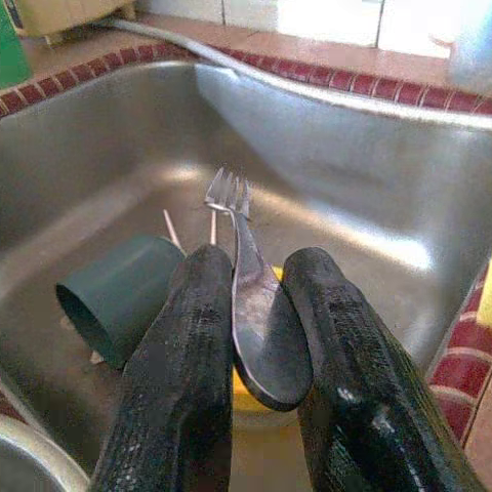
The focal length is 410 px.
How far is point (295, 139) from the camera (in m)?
0.386
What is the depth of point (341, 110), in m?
0.335
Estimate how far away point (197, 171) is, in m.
0.487
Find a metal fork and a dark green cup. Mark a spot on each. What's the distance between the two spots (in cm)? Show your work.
Metal fork: at (273, 358), depth ~ 7.5 cm
Dark green cup: at (113, 297), depth ~ 30.4 cm
Difference across the image ~ 9.7 cm
Depth difference = 30.4 - 7.5 = 22.9 cm
Distance = sqrt(difference across the image**2 + depth difference**2) = sqrt(9.7**2 + 22.9**2) = 24.9 cm
